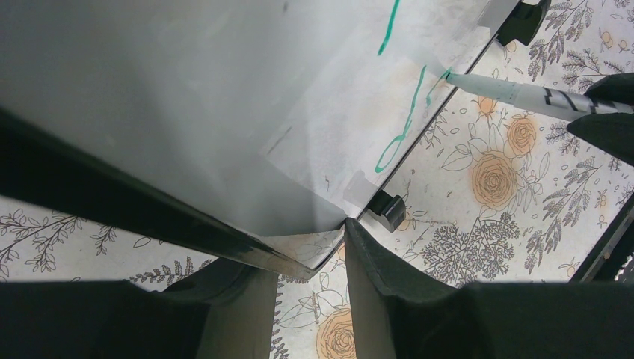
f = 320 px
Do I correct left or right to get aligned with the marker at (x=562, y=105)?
I'm going with right.
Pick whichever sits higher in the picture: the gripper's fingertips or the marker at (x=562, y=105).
In the picture, the marker at (x=562, y=105) appears higher than the gripper's fingertips.
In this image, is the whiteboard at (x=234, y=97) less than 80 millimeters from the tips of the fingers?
No.
